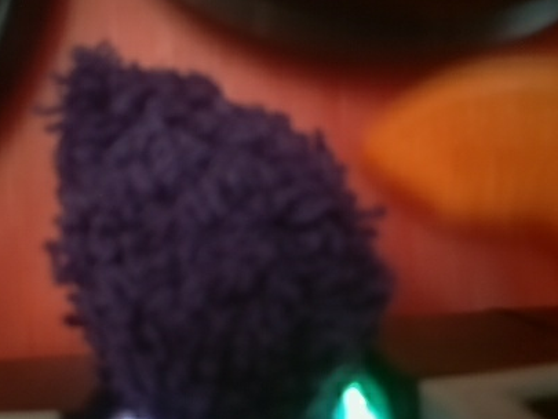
Query: Is pixel 19,309 out past 5 in from the camera? Answer yes or no.
Result: No
Query: Find the depth of pixel 423,251. Report lengths in inches. Answer in a sentence.
Result: It's about 2.6 in away.
Query: Check whether the distance from the camera to pixel 440,265 exceeds 3.2 in. Answer yes or no.
Result: No
Query: How far is it from pixel 387,82 over to pixel 51,336? Report lengths in inches. Tell me briefly.
Result: Roughly 2.4 in.
Query: What's the distance to pixel 438,43 from the camera position? Report lengths in inches. Answer in a sentence.
Result: It's roughly 2.6 in from the lens.
Query: What distance separates pixel 387,82 from the camera? Report lengths in inches. Tell me briefly.
Result: Approximately 2.6 in.
